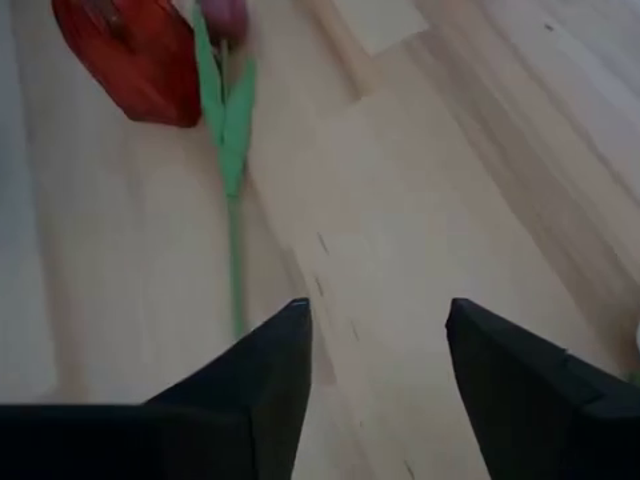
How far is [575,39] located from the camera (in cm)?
23.0

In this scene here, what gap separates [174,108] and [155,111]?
0.041ft

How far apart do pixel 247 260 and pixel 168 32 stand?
0.13 metres

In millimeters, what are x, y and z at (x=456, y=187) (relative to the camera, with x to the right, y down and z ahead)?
(70, -27, 217)

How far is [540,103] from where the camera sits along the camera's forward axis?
8.73 inches

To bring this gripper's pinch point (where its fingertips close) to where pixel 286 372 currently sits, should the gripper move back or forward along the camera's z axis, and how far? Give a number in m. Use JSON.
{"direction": "back", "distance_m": 0.035}

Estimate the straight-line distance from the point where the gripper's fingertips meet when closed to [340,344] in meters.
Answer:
0.10

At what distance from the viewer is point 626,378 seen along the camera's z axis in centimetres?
16.8

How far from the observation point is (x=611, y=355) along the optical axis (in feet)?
0.56

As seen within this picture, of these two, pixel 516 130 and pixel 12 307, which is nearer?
pixel 516 130

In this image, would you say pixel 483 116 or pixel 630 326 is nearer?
pixel 630 326

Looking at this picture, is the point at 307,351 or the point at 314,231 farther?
the point at 314,231

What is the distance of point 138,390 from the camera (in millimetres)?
223

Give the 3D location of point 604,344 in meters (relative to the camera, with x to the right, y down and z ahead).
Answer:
(0.120, 0.044, 0.174)

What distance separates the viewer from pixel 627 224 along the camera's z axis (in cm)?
18.9

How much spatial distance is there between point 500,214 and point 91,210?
240 mm

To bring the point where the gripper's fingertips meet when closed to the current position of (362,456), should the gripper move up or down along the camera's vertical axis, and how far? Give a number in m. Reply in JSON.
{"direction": "down", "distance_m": 0.075}

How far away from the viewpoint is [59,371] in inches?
9.40

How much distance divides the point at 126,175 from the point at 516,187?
23.1 cm

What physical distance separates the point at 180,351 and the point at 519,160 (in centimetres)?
19.8

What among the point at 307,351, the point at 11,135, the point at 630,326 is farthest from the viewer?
the point at 11,135

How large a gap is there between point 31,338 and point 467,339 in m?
0.26

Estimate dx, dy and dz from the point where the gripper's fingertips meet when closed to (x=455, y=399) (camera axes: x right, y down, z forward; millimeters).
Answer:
(42, 50, 74)

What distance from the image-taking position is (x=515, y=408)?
71mm

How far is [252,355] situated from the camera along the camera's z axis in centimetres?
7.2

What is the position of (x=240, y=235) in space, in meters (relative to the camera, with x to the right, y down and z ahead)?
(-0.043, -0.003, 0.240)

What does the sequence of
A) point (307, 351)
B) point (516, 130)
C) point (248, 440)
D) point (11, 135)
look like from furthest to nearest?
point (11, 135) > point (516, 130) > point (307, 351) > point (248, 440)
